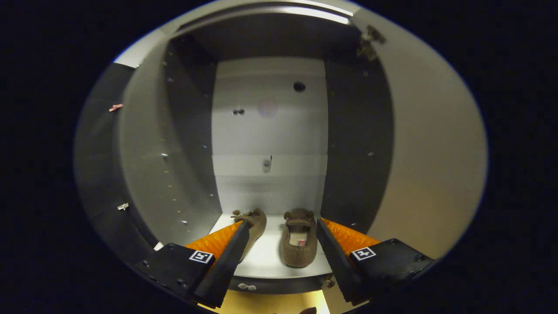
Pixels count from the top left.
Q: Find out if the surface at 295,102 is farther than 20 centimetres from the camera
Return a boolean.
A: True
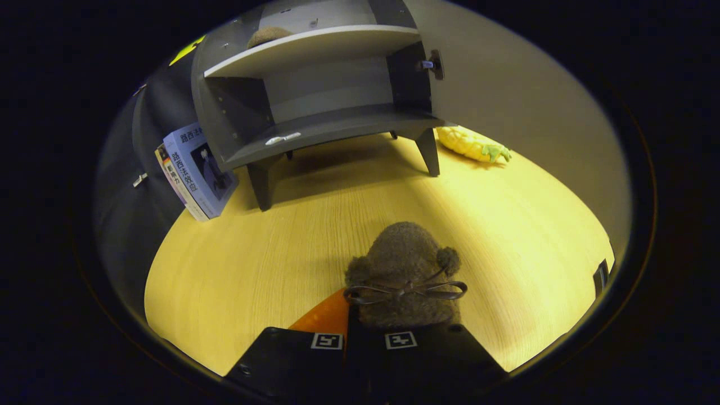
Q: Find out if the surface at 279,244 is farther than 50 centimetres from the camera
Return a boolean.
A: False
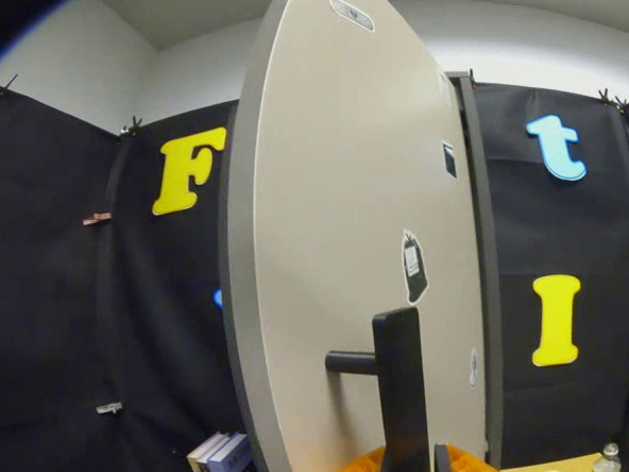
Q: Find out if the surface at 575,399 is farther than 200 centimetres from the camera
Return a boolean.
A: False
